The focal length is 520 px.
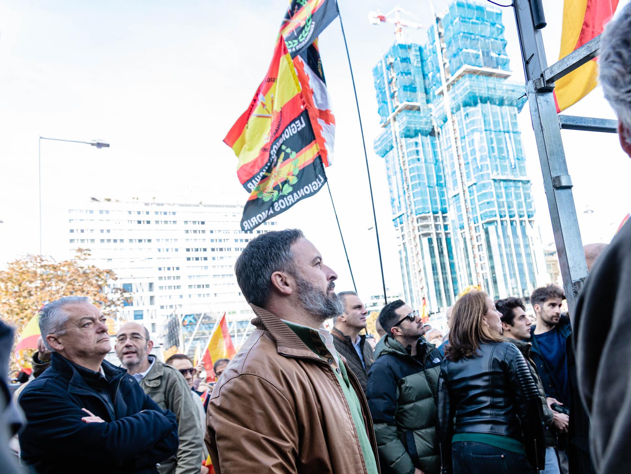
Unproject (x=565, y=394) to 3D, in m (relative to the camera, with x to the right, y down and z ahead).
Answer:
(2.10, 1.33, 4.41)

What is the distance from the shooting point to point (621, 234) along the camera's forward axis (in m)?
0.82

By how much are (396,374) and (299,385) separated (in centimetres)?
226

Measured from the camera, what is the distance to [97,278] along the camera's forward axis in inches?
809

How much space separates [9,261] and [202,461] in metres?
17.0

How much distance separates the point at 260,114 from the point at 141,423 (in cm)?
496

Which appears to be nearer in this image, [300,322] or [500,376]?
[300,322]

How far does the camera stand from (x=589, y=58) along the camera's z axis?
2167 millimetres

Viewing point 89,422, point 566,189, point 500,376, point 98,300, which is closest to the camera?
point 566,189

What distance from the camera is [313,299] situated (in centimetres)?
265

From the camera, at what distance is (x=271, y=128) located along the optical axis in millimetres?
6777

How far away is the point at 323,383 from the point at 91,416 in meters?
1.35

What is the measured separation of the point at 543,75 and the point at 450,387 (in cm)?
230

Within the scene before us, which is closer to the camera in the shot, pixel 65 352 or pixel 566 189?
pixel 566 189

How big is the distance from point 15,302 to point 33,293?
0.67 m

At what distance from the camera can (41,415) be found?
8.72ft

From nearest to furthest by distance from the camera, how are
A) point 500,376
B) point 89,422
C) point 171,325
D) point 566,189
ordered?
point 566,189, point 89,422, point 500,376, point 171,325

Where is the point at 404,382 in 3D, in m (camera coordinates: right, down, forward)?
(0.72, 1.17, 4.21)

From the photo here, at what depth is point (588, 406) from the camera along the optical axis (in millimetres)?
916

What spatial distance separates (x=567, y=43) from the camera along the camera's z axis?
9.60 ft

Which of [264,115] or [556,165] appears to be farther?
[264,115]

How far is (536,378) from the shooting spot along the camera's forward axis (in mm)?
3804

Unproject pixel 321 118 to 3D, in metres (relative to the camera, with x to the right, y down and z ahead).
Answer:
(0.07, -1.47, 6.45)
